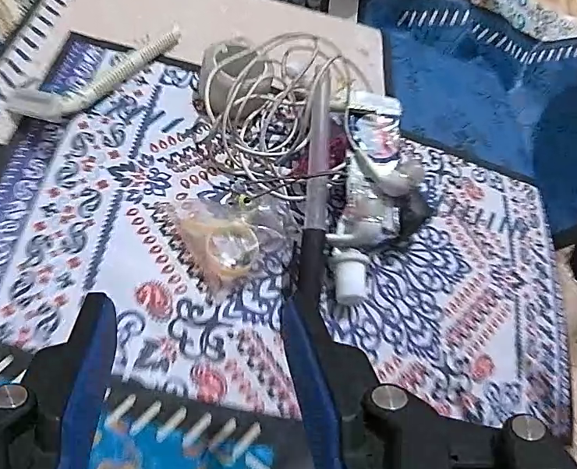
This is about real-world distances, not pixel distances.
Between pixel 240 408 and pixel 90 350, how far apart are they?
0.331 ft

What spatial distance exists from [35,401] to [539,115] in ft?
1.461

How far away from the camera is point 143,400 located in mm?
169

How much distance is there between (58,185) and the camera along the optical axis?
19.3cm

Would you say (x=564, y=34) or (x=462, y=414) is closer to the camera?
(x=462, y=414)

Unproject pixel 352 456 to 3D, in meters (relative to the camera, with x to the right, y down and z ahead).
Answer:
(0.012, 0.038, 0.075)

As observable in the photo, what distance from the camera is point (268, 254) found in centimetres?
21.4

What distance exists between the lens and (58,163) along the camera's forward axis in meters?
0.197

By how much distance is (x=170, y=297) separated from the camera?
0.624 ft

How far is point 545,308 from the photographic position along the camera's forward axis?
0.849 feet

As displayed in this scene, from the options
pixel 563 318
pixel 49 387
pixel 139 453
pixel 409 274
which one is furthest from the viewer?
pixel 563 318

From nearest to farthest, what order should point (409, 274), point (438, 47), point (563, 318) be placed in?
point (409, 274) → point (563, 318) → point (438, 47)

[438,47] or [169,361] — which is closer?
[169,361]

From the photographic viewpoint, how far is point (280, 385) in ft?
0.623

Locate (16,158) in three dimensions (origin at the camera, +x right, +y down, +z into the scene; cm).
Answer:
(-12.3, -3.3, 19.1)

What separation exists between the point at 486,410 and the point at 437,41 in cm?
30.1

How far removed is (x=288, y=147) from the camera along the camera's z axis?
0.235m

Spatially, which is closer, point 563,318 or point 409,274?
point 409,274

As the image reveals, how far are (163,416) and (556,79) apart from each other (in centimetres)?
43.0

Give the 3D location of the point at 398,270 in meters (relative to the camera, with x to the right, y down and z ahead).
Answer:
(0.055, 0.018, 0.234)

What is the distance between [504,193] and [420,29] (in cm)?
17.8

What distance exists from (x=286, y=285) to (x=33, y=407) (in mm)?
146

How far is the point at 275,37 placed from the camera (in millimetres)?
282
